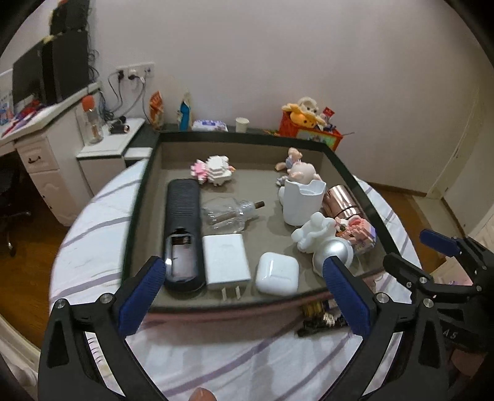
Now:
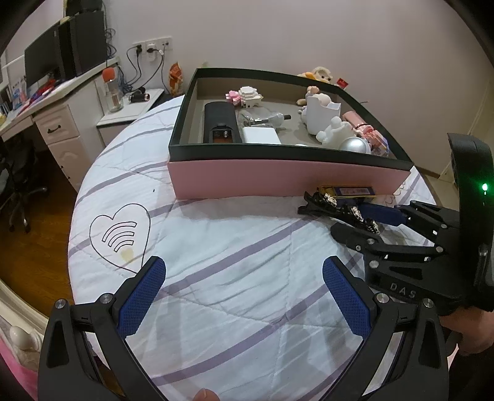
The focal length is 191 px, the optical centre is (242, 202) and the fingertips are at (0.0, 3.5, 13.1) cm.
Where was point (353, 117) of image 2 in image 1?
[338, 196]
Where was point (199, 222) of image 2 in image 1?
[163, 348]
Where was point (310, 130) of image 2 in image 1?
[286, 218]
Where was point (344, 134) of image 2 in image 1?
[325, 237]
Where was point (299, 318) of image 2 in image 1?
out of view
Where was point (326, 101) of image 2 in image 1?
[308, 176]
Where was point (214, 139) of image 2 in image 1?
[173, 247]
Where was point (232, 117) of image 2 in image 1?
[195, 211]
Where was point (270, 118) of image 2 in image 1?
[238, 211]
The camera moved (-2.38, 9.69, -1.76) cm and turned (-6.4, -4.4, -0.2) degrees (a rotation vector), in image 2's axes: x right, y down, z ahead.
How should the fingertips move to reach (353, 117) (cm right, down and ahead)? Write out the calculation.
In image 1: (338, 196)
Lens distortion: too large to triangulate
Depth by eye ≈ 23.5 cm
Right of the camera ≈ 17.0 cm
Down from the camera ≈ -13.1 cm
From the fingertips = (right, down, depth) - fingertips = (17.0, -13.1, 23.5) - (0.0, 3.5, 13.1) = (17.0, -16.6, 10.4) cm
If I closed now, would that point be between the fingertips? no
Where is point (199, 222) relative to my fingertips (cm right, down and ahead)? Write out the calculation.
In image 1: (163, 348)
Lens distortion: too large to triangulate
Depth by eye ≈ 15.5 cm
Right of the camera = (x - centre x) · depth / focal length = (199 - 242) · 15.5 / 191 = -3.5 cm
Down from the camera = (y - centre y) · depth / focal length = (222 - 202) · 15.5 / 191 = 1.6 cm
From the fingertips = (right, down, depth) - fingertips = (-3.5, 1.6, 15.5) - (0.0, 3.5, 13.1) = (-3.5, -1.9, 2.4) cm
If I closed now, would that point be between the fingertips? no
